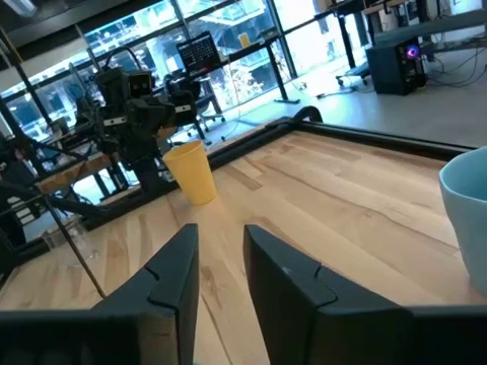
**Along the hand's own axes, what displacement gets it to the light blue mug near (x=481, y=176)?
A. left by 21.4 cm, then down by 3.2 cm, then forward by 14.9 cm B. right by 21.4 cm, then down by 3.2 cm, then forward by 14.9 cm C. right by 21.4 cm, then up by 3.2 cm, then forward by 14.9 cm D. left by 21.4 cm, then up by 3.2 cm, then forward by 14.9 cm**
B. right by 21.4 cm, then down by 3.2 cm, then forward by 14.9 cm

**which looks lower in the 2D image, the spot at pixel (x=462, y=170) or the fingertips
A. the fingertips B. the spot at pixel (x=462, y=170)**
A. the fingertips

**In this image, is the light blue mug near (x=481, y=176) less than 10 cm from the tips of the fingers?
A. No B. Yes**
A. No

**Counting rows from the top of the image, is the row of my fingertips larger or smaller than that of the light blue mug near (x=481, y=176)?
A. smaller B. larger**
B. larger

